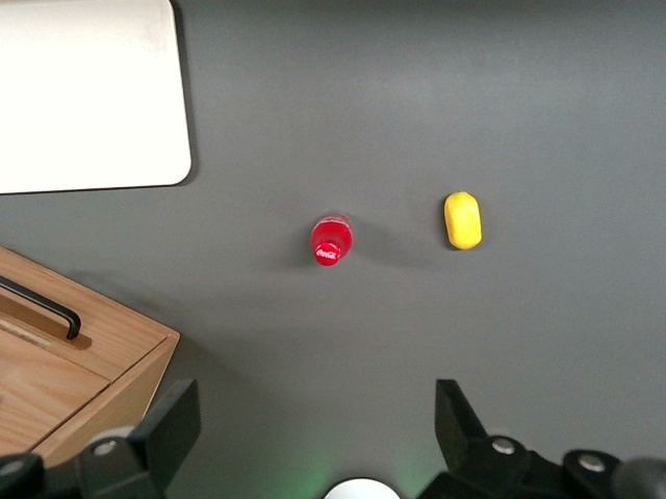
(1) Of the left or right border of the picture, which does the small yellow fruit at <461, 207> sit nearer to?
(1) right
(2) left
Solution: (1)
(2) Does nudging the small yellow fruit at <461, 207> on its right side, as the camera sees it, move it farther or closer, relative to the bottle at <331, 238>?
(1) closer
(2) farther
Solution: (1)
